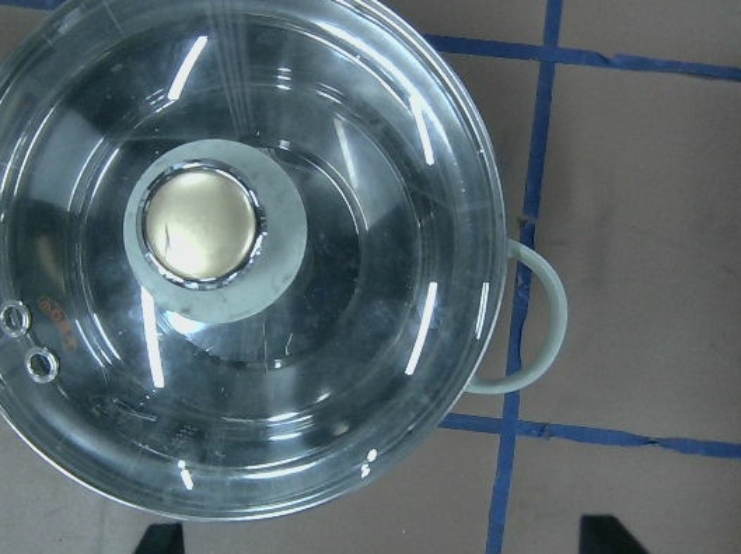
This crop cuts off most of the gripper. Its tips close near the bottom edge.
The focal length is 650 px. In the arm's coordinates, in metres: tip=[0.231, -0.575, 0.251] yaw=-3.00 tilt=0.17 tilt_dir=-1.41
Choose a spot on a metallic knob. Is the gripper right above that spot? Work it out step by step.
Metallic knob: pixel (201, 224)
Spot straight below the gripper: (359, 444)
Offset right in the picture ≈ -0.053 m
Offset up in the picture ≈ 0.087 m
Picture right, in the arm's axes = (cos(yaw), sin(yaw)) = (cos(-3.00), sin(-3.00)) = (-0.990, -0.141)
Picture up, in the arm's axes = (-sin(yaw), cos(yaw)) = (0.141, -0.990)
Move = offset right × picture right + offset up × picture up = -0.053 × (-0.990, -0.141) + 0.087 × (0.141, -0.990) = (0.065, -0.079) m
Target = tip + move = (0.231, -0.575) + (0.065, -0.079) = (0.296, -0.654) m
Distance to move = √(0.065² + (-0.079)²) = 0.102 m
Lined up (within 0.02 m)? 0.102 ≥ 0.02, so no
